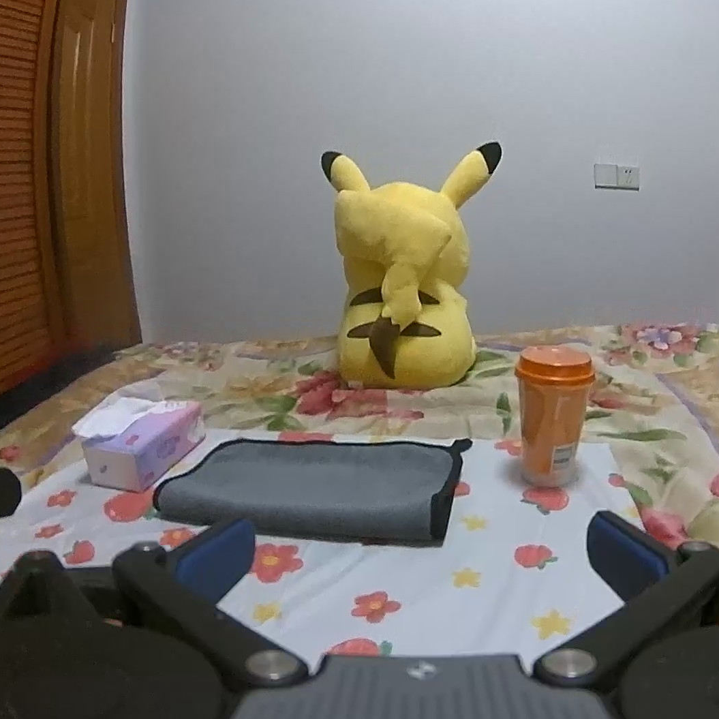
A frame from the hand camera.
Compute the real length of the orange cup at (555, 377). [m] Round it. Leave out the unit.
0.15

For a two-finger grasp, how wide is the orange cup at (555, 377)? [m] Round it. Leave out the unit.
0.07

The orange cup at (555, 377) is how far from the camera? [m] Round it. Leave out the unit.
0.47

Which is nearer to the camera, would you say: the tissue box at (131, 460) or the yellow plush toy at (404, 247)?
tissue box

